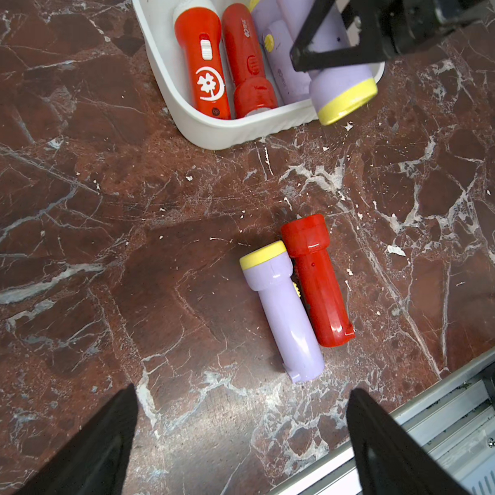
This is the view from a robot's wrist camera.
**what correction lines the end effector up with the white storage box located at (211, 133)? horizontal and vertical
I need it in m. Number only. Count right and down as positive.**
[-0.026, -0.061]

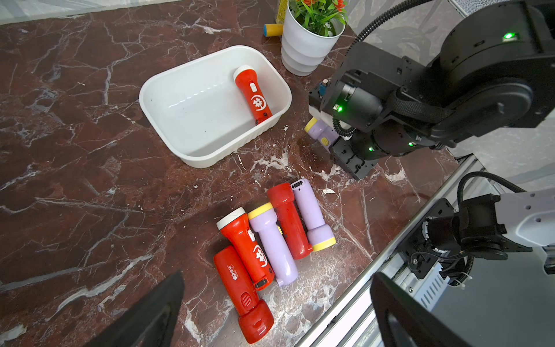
**what correction lines the end effector up with the shallow white plastic tub located at (191, 99)? horizontal and vertical
I need it in m. Number only. Positive means right and down.**
[-0.168, -0.035]

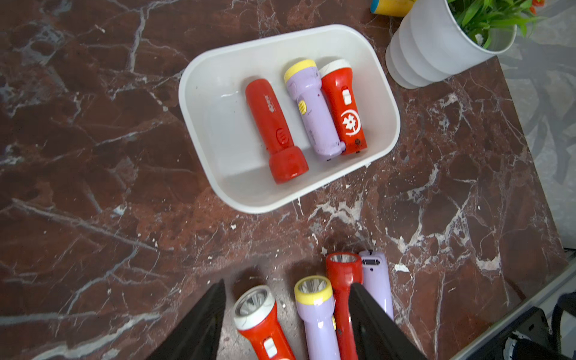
**what correction lines the end effector up with the white emblem located at (351, 121)? horizontal and vertical
I need it in m. Number only. Count right and down as positive.**
[0.089, -0.029]

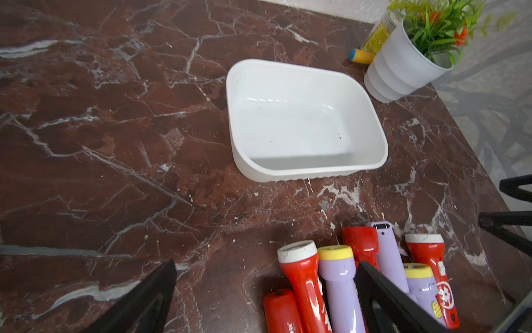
**what correction lines the end effector up with the white flower pot located at (401, 71)? horizontal and vertical
I need it in m. Number only. Count right and down as positive.**
[0.267, -0.078]

